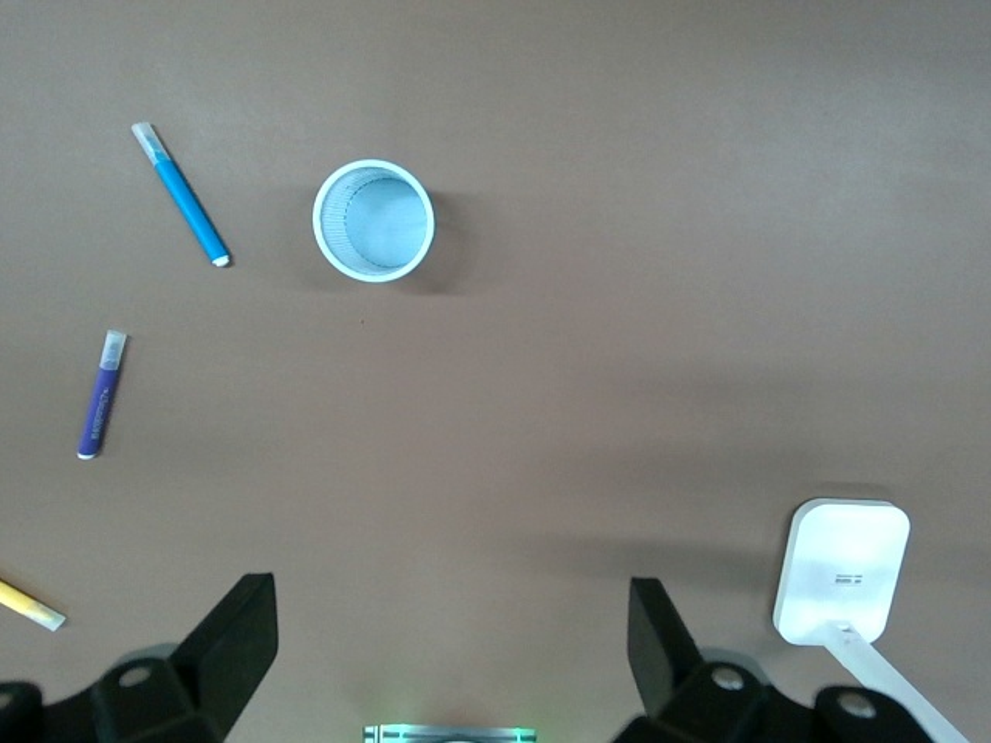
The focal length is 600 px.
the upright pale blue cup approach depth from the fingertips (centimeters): 39.5
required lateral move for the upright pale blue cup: left
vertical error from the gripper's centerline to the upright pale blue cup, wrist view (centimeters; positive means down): -15.4
